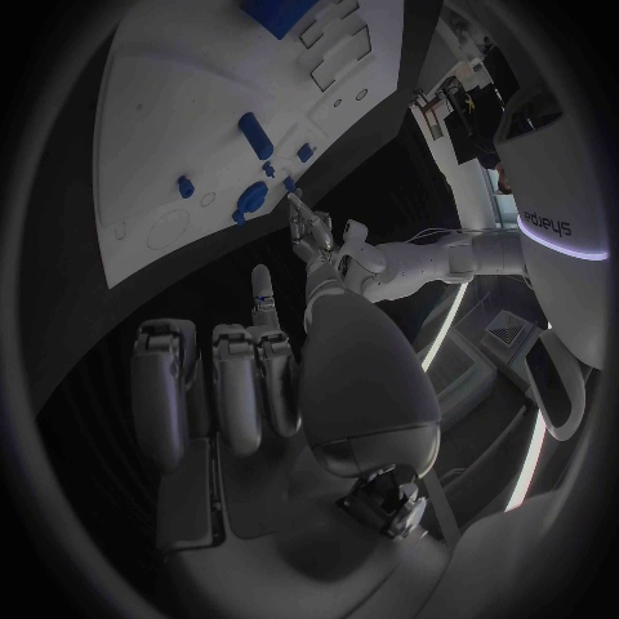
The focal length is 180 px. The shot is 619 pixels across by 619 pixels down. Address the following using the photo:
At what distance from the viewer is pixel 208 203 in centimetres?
20.1

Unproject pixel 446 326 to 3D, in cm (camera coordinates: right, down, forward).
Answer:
(150.0, 15.0, 148.1)

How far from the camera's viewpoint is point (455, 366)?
168.9 cm

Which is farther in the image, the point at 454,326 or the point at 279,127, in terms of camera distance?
the point at 454,326

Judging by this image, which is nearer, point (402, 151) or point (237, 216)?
point (237, 216)

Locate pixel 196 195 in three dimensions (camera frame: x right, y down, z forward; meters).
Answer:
(-0.133, -0.111, 0.169)

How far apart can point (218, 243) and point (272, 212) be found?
0.585ft

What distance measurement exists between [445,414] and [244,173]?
8.350ft

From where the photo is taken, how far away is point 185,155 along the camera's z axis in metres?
0.10

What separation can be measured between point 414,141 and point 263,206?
172.2cm

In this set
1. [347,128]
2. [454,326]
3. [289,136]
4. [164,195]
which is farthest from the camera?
[454,326]

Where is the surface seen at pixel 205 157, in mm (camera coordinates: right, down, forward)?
(-92, -112, 121)

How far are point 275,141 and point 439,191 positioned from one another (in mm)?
1823

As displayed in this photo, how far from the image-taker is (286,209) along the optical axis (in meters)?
0.53

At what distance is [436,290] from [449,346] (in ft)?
4.25

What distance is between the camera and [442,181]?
3.992 ft

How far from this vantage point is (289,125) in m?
0.18

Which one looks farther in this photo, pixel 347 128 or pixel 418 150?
pixel 418 150

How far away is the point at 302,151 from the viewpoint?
0.24 meters

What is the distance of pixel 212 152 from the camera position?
12.1 cm

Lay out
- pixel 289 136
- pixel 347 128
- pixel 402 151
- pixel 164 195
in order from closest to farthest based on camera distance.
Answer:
pixel 164 195 → pixel 289 136 → pixel 347 128 → pixel 402 151

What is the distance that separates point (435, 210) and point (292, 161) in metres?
1.62

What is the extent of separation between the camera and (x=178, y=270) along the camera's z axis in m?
0.29
